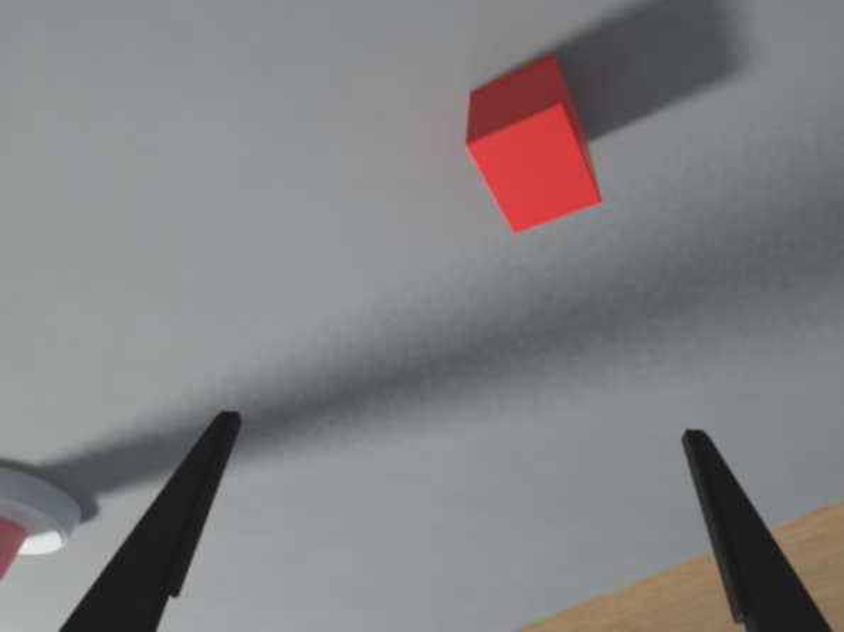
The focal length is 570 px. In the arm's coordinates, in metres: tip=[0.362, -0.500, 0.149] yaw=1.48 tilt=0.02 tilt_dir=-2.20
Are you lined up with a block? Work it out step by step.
Block: pixel (531, 146)
Going straight down, the gripper lands at: (474, 173)
Offset right in the picture ~ 0.015 m
Offset up in the picture ~ 0.031 m
Picture right, in the arm's axes = (cos(yaw), sin(yaw)) = (cos(1.48), sin(1.48)) = (0.091, 0.996)
Picture up, in the arm's axes = (-sin(yaw), cos(yaw)) = (-0.996, 0.091)
Move = offset right * picture right + offset up * picture up = 0.015 * (0.091, 0.996) + 0.031 * (-0.996, 0.091) = (-0.030, 0.018) m
Target = tip + move = (0.362, -0.500) + (-0.030, 0.018) = (0.332, -0.482) m
Length of the move = sqrt((-0.030)**2 + 0.018**2) = 0.035 m
Lined up (within 0.02 m)? 0.035 >= 0.02, so no
